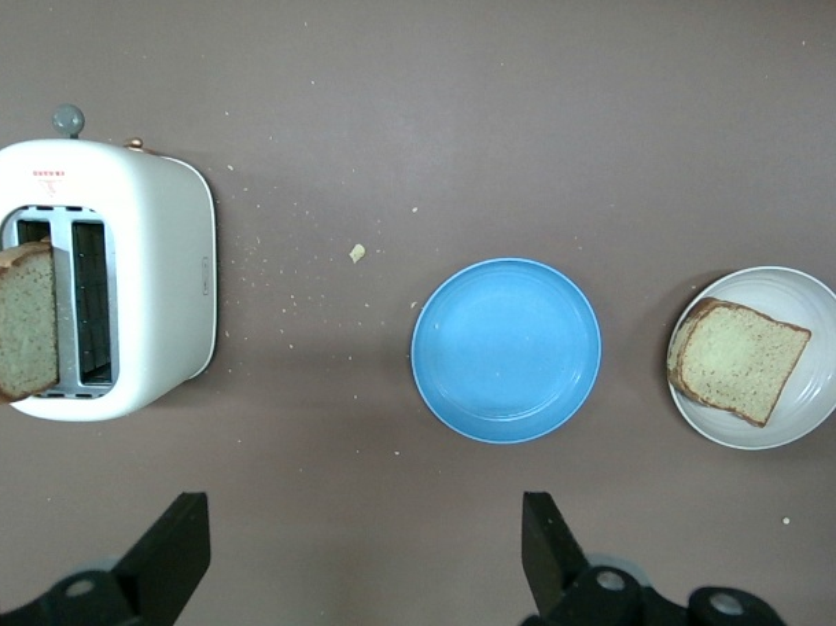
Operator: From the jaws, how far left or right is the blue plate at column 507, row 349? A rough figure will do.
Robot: That's 5 inches right.
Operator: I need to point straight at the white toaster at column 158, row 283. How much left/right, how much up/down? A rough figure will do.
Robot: Shift 7 inches left and 2 inches up.
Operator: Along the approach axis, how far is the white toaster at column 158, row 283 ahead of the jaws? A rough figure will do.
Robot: 10 inches along the approach axis.
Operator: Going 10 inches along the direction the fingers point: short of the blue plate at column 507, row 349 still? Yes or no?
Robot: Yes.
